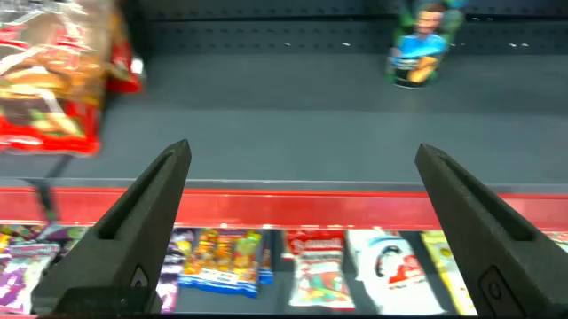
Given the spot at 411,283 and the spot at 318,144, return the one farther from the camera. The spot at 411,283.
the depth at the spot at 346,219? 10.9 inches.
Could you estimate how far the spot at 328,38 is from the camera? 18.1 inches.
